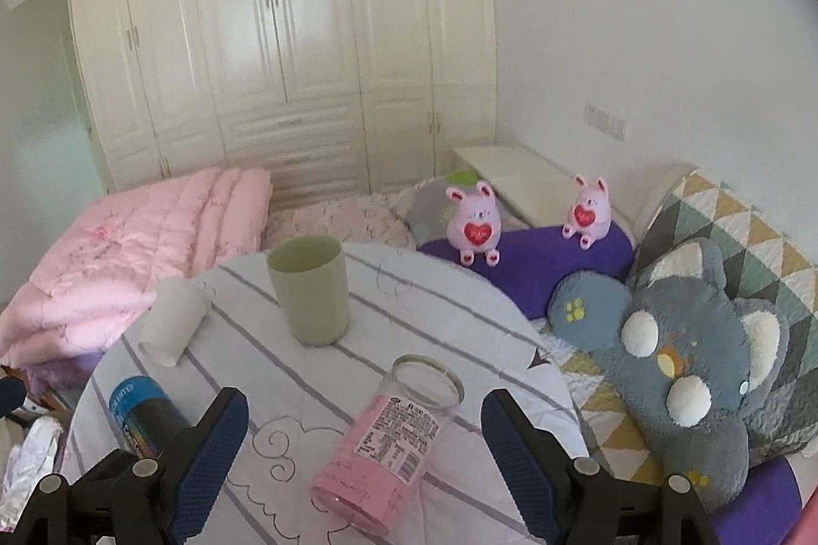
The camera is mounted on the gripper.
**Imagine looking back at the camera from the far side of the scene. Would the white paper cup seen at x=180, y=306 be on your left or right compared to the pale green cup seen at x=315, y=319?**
Right.

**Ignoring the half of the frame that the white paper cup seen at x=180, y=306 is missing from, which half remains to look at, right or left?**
Left.

